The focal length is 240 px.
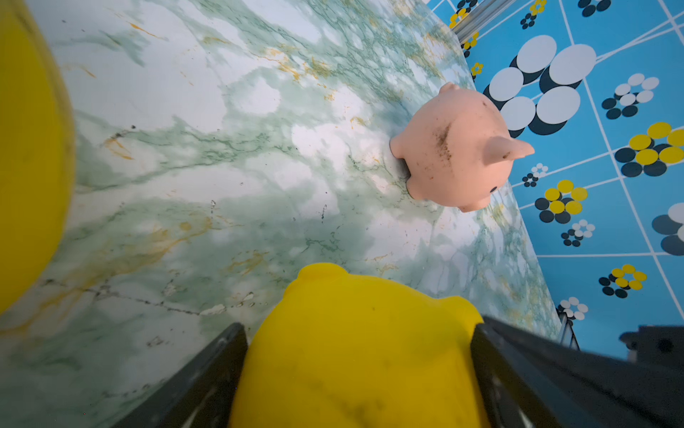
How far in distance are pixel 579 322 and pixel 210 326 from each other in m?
0.752

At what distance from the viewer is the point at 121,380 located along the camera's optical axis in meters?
0.094

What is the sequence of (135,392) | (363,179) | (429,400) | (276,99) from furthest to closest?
(363,179)
(276,99)
(135,392)
(429,400)

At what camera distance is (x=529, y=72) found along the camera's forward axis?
23.23 inches

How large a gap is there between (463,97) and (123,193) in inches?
9.88

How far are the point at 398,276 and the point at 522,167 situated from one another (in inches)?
22.40

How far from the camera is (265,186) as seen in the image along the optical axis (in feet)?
0.509

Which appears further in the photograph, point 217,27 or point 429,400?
point 217,27

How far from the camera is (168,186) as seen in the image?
12.1 centimetres

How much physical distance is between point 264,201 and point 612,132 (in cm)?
69.5

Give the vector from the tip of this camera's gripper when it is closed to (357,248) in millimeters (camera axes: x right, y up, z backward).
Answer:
(4, 16, -97)

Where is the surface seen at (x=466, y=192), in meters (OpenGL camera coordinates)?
(0.109, 0.009, -0.231)

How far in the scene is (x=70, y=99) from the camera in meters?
0.106

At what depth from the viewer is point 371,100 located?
0.869 ft

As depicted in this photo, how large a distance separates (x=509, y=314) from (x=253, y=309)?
1.197 ft

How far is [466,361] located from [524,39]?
2.542 feet

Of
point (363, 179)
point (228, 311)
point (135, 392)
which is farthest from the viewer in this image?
point (363, 179)

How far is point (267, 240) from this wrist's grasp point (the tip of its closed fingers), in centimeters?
7.8

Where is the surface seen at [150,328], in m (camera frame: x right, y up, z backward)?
(-0.087, -0.051, -0.103)

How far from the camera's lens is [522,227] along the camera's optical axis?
509 millimetres

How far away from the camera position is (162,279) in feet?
0.360

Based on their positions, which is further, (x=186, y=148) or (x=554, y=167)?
(x=554, y=167)

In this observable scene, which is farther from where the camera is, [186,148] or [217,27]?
[217,27]

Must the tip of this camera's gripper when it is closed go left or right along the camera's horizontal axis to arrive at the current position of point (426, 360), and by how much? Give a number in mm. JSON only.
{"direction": "right", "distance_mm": 23}

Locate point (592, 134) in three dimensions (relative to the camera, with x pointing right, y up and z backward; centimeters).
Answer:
(51.4, 13.4, -51.4)

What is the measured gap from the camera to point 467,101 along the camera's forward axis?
0.717 ft

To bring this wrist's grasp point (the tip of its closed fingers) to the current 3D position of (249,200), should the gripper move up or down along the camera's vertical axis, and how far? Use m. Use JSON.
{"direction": "up", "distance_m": 0.051}
